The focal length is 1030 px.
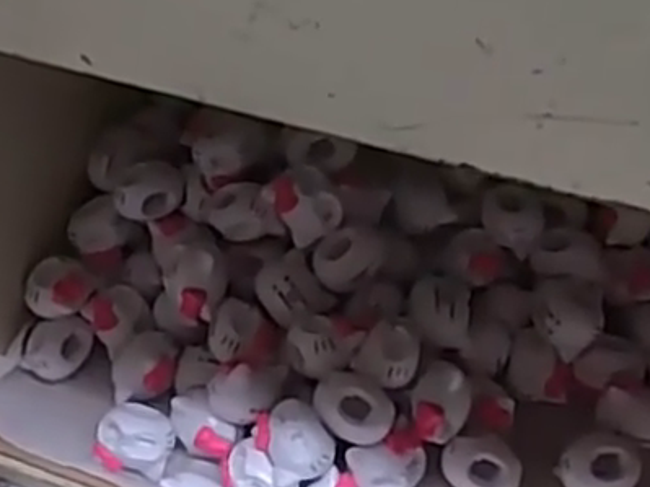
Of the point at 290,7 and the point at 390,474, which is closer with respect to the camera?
the point at 290,7

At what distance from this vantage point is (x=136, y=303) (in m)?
0.368

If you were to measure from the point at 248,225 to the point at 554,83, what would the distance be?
0.211 m

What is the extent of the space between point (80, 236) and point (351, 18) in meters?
0.239

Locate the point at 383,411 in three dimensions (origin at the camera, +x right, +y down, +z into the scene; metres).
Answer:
(0.018, 0.052, 0.322)

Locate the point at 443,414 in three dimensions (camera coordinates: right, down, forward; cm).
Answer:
(3.8, 5.4, 32.7)

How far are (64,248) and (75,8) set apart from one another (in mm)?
214

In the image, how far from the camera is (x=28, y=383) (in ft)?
1.192

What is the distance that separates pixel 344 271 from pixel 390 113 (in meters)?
0.190

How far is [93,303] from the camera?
366 millimetres

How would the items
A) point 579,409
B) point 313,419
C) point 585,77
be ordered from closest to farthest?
point 585,77 → point 313,419 → point 579,409

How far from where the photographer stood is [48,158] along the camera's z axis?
0.348 meters

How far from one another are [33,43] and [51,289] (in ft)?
0.624

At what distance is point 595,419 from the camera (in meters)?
0.352

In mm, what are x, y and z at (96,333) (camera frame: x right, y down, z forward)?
(-83, 32, 369)

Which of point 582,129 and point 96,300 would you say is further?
point 96,300

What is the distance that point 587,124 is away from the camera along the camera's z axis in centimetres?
14.9

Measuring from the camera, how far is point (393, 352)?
32.8 cm

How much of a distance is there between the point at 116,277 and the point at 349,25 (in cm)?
24.0

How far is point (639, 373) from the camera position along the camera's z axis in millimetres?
358

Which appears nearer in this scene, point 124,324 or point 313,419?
point 313,419

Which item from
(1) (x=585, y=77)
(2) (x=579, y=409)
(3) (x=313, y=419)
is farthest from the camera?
(2) (x=579, y=409)

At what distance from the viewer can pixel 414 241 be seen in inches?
14.80
